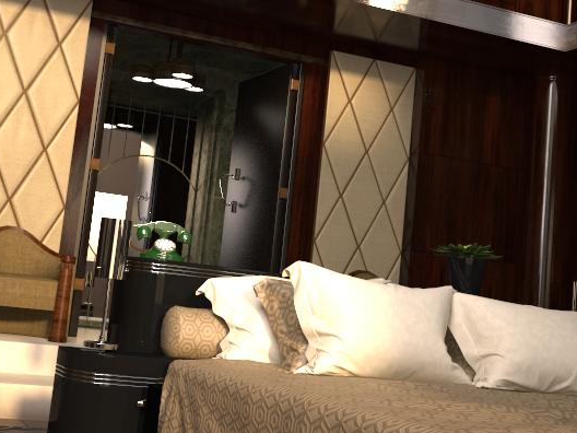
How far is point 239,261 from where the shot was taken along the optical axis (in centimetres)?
626

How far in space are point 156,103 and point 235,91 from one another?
2.05 feet

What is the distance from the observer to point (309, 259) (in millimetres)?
5821

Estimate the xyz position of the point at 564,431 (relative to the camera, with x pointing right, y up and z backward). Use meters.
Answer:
(0.46, -0.36, -1.66)

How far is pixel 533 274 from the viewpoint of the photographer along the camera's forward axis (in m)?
5.93

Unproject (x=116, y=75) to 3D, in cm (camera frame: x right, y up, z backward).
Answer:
(-128, 104, -710)

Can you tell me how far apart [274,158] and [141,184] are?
5.56 ft

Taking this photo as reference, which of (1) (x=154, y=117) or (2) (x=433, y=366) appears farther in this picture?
(1) (x=154, y=117)

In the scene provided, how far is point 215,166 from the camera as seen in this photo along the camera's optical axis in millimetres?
7298

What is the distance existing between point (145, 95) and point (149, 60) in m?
0.39

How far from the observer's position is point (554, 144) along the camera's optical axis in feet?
19.6

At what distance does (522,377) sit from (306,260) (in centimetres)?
319

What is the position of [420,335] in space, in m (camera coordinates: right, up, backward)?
(0.35, -0.31, -2.62)

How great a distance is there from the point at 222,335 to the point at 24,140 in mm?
2602

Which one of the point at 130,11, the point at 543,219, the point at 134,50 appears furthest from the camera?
the point at 134,50

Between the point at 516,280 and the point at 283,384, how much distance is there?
13.5 feet

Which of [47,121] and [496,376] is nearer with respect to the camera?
[496,376]

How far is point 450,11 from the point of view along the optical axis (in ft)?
17.7

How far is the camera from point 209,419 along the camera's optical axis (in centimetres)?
240

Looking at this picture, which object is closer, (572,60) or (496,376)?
(496,376)

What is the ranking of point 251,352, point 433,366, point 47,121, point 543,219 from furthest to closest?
1. point 543,219
2. point 47,121
3. point 251,352
4. point 433,366

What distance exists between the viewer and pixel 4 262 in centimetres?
493

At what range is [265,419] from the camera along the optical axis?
2.11 m
